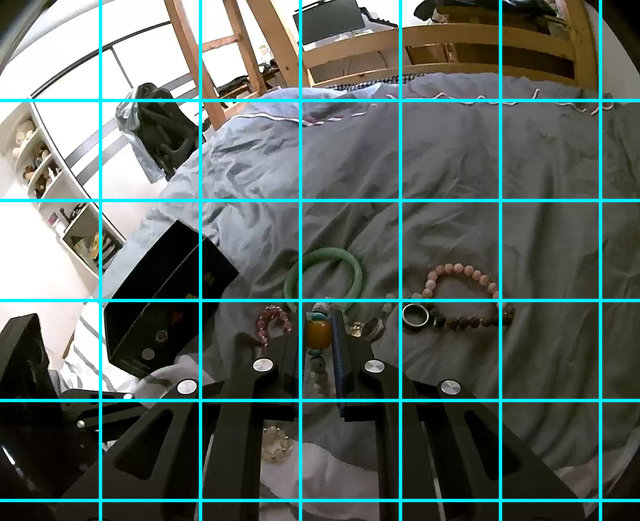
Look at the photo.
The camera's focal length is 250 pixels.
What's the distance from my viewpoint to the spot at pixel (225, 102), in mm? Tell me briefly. Roughly 1900 millimeters from the viewpoint.
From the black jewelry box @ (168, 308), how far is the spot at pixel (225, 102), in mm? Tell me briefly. Roughly 2413 millimeters.
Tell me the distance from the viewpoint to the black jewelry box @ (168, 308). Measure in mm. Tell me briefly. Somewhere near 210 millimeters.
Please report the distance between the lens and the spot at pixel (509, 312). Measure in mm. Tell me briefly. It's roughly 134 millimeters from the lens.
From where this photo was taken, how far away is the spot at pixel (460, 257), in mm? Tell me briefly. It's about 179 millimeters away.
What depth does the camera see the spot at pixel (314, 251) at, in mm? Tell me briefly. Around 246 millimeters.
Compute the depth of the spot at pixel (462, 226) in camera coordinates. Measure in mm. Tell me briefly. Looks like 193 millimeters.
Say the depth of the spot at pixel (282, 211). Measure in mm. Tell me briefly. Its depth is about 298 millimeters.
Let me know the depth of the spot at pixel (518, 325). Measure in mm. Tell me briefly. Close to 121 millimeters.
